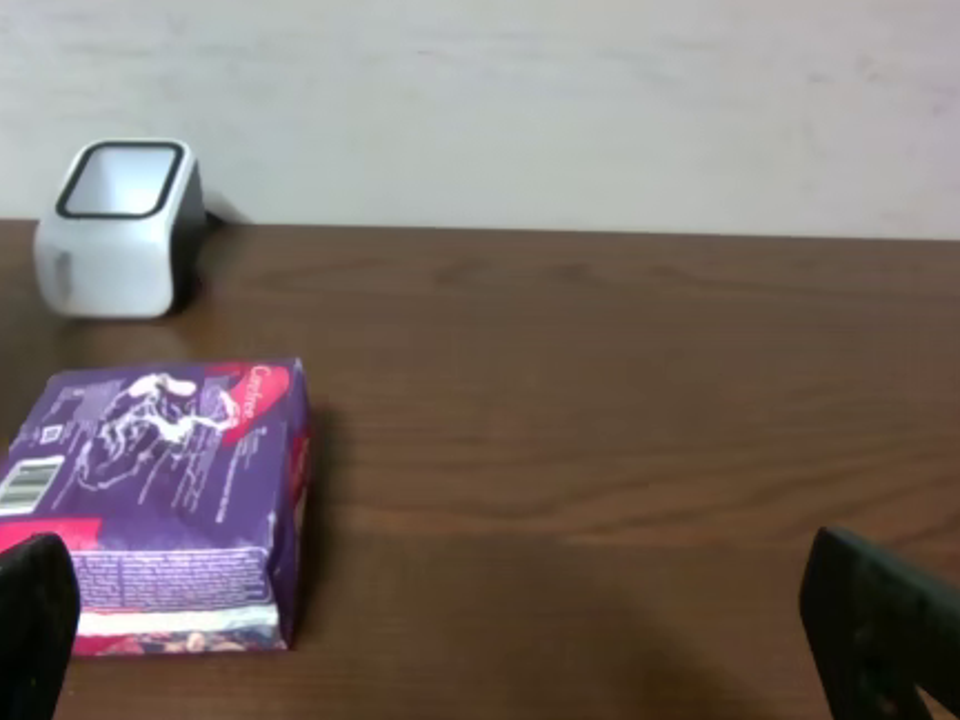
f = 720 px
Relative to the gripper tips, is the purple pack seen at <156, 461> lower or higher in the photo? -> Higher.
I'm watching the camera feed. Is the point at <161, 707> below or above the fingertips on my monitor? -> Below.
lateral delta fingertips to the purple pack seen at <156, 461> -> 10.2 cm to the left.
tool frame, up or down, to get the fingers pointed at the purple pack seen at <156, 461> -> Down.
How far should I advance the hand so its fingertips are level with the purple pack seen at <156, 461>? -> 15.0 cm.
